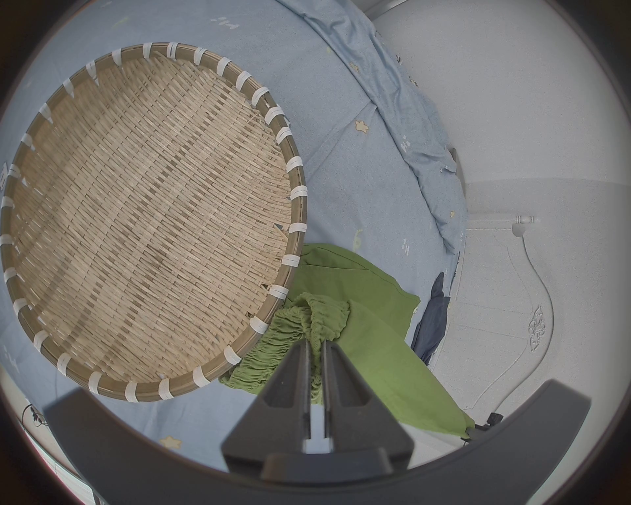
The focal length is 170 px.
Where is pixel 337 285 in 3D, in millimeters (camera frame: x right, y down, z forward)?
(33, 50, 260)

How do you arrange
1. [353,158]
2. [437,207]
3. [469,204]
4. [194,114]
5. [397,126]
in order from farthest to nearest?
[469,204] > [437,207] > [397,126] > [353,158] > [194,114]

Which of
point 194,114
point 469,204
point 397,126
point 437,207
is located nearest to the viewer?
point 194,114

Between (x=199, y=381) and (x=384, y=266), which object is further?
(x=384, y=266)

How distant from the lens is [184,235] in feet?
0.453

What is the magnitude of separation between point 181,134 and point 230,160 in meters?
0.059

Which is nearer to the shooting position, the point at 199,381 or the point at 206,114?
the point at 199,381

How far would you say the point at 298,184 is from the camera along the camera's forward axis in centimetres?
12.6

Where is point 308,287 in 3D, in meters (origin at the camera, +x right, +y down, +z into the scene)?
(-0.009, 0.046, 0.227)

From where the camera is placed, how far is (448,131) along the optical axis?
3.014ft

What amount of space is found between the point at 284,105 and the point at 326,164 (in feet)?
0.358

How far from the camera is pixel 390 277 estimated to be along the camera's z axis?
36.0cm

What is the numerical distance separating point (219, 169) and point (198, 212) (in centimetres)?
4.8

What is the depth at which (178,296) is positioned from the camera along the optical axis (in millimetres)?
132

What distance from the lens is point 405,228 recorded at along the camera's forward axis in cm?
40.7

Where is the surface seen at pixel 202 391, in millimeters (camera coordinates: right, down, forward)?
(-140, 171, 149)

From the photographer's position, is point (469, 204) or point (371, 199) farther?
point (469, 204)

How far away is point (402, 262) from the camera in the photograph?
404mm

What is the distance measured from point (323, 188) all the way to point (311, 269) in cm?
11.9

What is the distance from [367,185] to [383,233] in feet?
0.347

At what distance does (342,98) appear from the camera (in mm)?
257

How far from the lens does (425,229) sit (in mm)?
506

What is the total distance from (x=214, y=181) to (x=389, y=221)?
1.102 ft
